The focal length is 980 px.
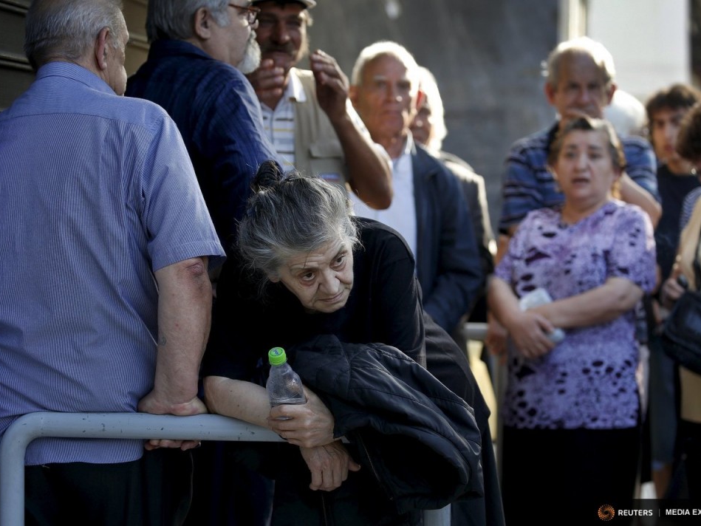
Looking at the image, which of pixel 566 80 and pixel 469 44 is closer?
pixel 566 80

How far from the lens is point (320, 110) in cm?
378

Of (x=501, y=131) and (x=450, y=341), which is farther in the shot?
(x=501, y=131)

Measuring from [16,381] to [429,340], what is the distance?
116 cm

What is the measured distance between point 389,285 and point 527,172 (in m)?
2.23

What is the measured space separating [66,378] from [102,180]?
52 centimetres

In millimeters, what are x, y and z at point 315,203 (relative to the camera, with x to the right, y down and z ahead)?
(-93, -156, 2583)

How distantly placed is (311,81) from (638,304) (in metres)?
1.74

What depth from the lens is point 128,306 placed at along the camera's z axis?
256cm

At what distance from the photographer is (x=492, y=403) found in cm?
703

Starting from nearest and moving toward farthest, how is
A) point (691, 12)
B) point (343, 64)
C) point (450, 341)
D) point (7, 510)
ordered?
point (7, 510) → point (450, 341) → point (343, 64) → point (691, 12)

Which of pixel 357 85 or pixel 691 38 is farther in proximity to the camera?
pixel 691 38

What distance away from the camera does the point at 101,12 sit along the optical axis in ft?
8.62

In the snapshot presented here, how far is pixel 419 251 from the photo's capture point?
4291mm

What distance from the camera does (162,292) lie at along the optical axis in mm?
2529

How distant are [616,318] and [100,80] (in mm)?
2420

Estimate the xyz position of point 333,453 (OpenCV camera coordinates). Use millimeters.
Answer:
(-44, 494, 2551)

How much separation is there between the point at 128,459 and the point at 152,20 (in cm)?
148

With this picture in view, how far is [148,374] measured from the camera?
2.62 m

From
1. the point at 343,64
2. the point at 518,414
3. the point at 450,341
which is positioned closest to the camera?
the point at 450,341

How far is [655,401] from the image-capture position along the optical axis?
17.4 feet

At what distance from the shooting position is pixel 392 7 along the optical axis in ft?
37.7

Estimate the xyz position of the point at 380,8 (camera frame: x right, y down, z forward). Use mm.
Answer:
(345, -2970, 11451)
